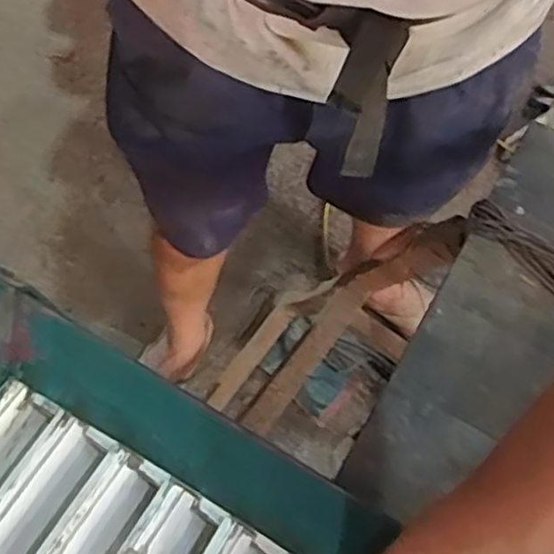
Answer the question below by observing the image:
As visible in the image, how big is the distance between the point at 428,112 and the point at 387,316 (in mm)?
693

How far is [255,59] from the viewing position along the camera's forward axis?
506mm

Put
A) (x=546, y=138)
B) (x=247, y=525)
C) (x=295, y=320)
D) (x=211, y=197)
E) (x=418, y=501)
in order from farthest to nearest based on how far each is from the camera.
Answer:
(x=295, y=320) > (x=211, y=197) > (x=546, y=138) > (x=418, y=501) > (x=247, y=525)

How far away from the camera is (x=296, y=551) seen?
397 mm

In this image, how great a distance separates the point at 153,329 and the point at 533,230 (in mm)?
813

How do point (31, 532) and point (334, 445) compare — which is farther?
point (334, 445)

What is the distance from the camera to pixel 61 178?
1402 millimetres

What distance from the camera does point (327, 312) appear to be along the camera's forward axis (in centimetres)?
85.2

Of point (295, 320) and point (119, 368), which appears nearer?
point (119, 368)

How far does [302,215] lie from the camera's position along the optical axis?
1421 millimetres

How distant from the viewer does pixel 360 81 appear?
412 millimetres

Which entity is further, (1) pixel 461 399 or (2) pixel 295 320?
(2) pixel 295 320

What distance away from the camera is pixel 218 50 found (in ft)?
1.72

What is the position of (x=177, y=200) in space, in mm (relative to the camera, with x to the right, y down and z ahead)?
(-106, -82, 739)

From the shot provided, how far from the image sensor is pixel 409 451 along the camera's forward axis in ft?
1.67

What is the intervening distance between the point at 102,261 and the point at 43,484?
0.94 metres

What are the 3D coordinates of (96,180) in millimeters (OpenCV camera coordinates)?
(-379, -203, 1445)

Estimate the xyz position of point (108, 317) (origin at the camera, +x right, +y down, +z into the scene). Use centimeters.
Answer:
(-30.9, 7.3, 127.2)

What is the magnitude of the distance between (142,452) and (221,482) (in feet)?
0.17

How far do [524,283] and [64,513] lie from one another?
390 mm

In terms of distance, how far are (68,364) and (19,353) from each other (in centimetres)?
3.2

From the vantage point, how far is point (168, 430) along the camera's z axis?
0.43 m

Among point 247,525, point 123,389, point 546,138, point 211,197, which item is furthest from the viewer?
point 211,197
